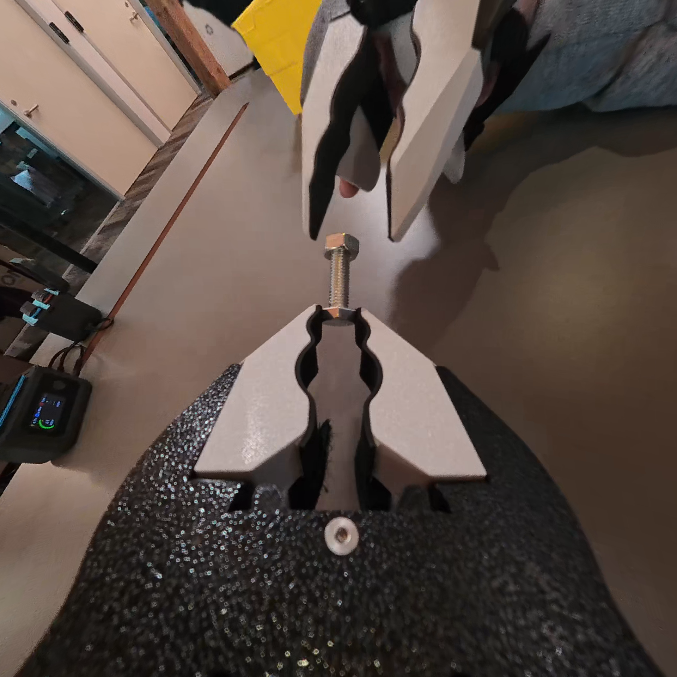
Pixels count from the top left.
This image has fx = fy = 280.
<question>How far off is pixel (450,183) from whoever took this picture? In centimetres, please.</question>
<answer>Around 20.5 centimetres</answer>
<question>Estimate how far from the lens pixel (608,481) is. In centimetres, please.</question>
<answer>Around 10.3 centimetres</answer>
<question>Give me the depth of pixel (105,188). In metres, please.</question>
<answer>Around 3.201 metres</answer>
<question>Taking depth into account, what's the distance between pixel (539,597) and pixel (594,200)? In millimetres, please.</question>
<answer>Around 191 millimetres</answer>
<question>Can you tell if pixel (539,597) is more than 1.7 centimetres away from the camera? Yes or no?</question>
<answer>Yes</answer>
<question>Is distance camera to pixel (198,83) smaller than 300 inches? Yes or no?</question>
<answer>Yes</answer>
